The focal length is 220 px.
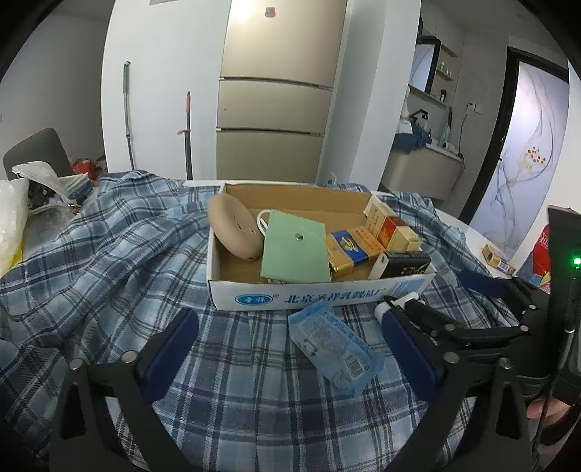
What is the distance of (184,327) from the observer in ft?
0.30

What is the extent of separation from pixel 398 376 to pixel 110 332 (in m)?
0.25

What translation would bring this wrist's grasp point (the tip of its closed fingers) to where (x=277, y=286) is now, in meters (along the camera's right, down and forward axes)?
(-0.010, -0.002, 0.042)

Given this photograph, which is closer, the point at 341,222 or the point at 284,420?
the point at 284,420

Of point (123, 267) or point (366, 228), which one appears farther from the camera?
point (366, 228)

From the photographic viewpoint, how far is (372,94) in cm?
96.0

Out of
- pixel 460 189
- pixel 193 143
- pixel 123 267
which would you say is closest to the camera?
pixel 123 267

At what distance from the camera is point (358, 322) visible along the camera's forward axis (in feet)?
0.66

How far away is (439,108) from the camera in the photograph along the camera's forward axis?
1.42m

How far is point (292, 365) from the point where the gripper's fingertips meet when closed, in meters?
0.07

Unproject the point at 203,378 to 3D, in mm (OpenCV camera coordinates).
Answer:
(-66, 101, 138)

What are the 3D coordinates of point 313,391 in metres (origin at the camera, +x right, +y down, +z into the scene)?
(0.018, 0.112, 0.144)

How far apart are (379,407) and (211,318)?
0.534ft

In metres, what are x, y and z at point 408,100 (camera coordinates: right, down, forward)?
(0.968, -1.182, 1.356)

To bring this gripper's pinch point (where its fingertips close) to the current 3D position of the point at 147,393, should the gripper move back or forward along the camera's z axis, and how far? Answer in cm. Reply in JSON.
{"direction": "back", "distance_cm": 7.8}

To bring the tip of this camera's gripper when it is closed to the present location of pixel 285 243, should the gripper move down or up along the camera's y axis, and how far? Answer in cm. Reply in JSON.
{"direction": "up", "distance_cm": 3.6}

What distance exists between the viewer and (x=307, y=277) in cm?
20.6

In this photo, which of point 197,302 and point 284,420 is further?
point 197,302

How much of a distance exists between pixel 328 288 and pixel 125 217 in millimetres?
264

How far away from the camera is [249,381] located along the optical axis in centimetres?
14.2

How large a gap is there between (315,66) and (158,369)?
111.6 cm

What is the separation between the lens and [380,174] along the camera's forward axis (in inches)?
51.81

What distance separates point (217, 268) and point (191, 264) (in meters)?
0.05

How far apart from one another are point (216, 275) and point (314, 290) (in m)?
0.09

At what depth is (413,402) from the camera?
13.5 cm

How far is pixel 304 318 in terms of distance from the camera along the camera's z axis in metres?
0.17

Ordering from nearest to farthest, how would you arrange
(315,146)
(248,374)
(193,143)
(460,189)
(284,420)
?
(284,420) < (248,374) < (315,146) < (193,143) < (460,189)
